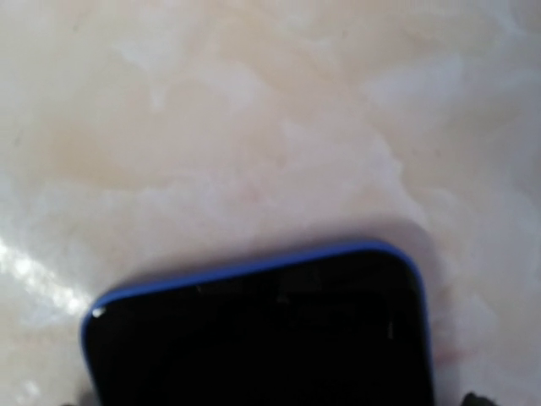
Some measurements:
(1) Estimate how far from the lens the spot at pixel <472, 202> is. Tell me briefly.
Solution: Estimated at 0.091 m.
(2) Is the spot at pixel <55, 229> nearer than 0.057 m to the camera or not?
Solution: No.
(3) distance from camera to the spot at pixel <176, 136>? Answer in a sentence.
Solution: It's 0.088 m away.
